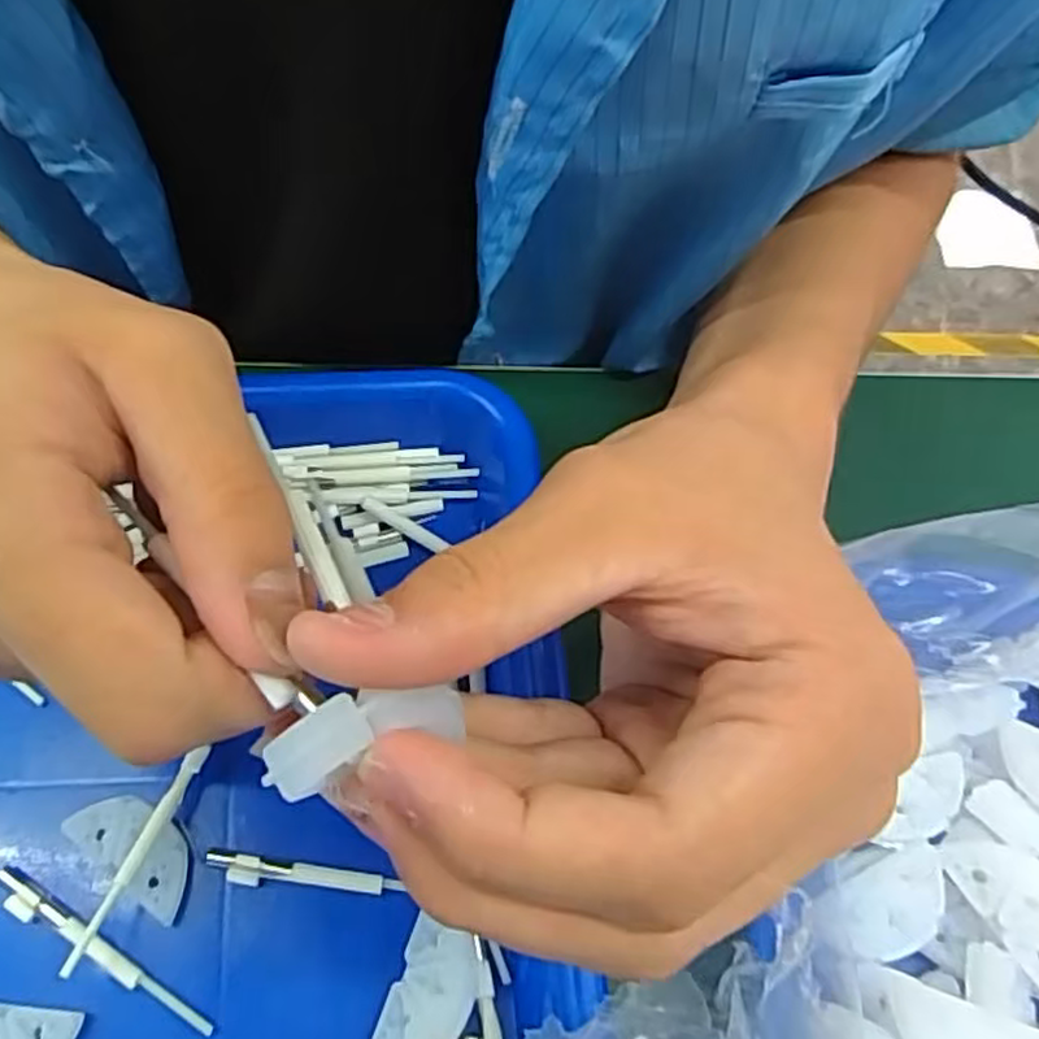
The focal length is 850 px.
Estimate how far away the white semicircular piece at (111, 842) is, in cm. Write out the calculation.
Edge pixels: (127, 795), (127, 911)
Physical span ≈ 3.1 cm
Span in the image = 911 - 795 = 116 px
Distance from the camera = focal length * physical span / span in the image = 850 * 3.1 / 116 = 22.7 cm
